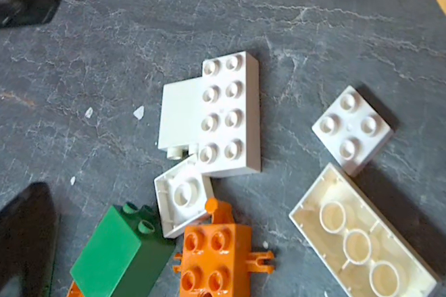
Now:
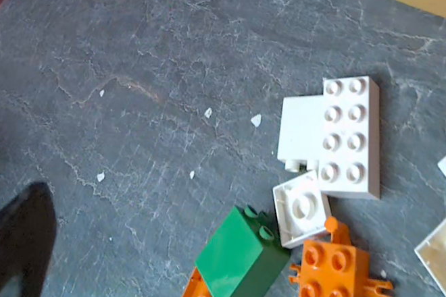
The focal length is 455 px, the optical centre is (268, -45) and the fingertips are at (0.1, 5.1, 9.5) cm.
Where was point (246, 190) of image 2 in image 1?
[130, 186]
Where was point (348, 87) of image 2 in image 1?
[225, 65]
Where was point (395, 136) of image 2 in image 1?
[274, 107]
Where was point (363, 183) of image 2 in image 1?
[241, 158]
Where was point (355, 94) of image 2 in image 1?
[232, 70]
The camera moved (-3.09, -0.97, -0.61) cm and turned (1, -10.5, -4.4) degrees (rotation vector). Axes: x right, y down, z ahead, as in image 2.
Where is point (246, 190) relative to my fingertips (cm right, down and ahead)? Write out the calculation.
Same point in image 1: (130, 186)
Lens distortion: small
Corrected for the turn = (130, 186) rotated by (-1, 10.5, 4.4) degrees = (200, 179)
Disparity in x = 200 - 246 = -46 px
Pixels from centre = 200 - 268 = -68 px
Depth = (focal length * move right - pixels from centre * move ahead) / disparity = (455 * (-3.09) - (-68) * (-0.61)) / (-46) = (-1405.95 - 41.48) / (-46) = -1447.43 / (-46) = 31.5 cm
Right of the camera ≈ -1.5 cm
Down from the camera ≈ 15.2 cm
Offset = (right, down, depth) - fingertips = (-1.5, 15.2, 31.5) - (0.1, 5.1, 9.5) = (-1.6, 10.1, 22.0) cm
Is that point where the fingertips would close? no
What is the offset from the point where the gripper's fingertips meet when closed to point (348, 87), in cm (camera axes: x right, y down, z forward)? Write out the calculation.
Same point in image 1: (225, 65)
Lens distortion: small
Corrected for the turn = (225, 65) rotated by (-1, 10.5, 4.4) degrees = (300, 73)
Disparity in x = 300 - 348 = -48 px
Pixels from centre = 300 - 268 = 32 px
Depth = (focal length * move right - pixels from centre * move ahead) / disparity = (455 * (-3.09) - 32 * (-0.61)) / (-48) = (-1405.95 - (-19.52)) / (-48) = -1386.43 / (-48) = 28.9 cm
Right of the camera ≈ 5.1 cm
Down from the camera ≈ 7.8 cm
Offset = (right, down, depth) - fingertips = (5.1, 7.8, 28.9) - (0.1, 5.1, 9.5) = (5.0, 2.7, 19.4) cm
Is that point where the fingertips would close? no
